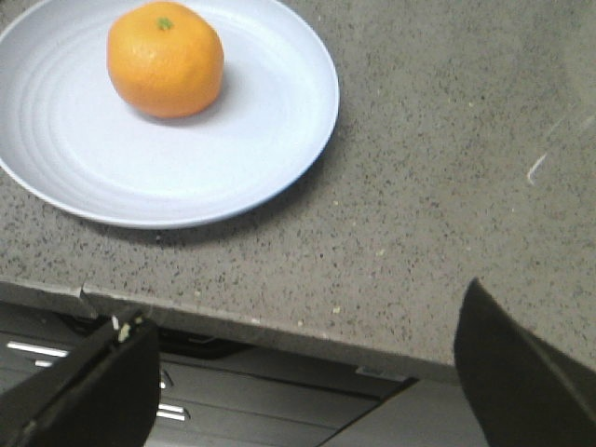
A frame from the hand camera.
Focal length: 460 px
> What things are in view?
An orange fruit on a white plate, a speckled grey countertop, and two dark gripper fingers.
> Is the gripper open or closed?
Open
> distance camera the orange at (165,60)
273 mm
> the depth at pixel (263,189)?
283 mm
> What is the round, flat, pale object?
A plate
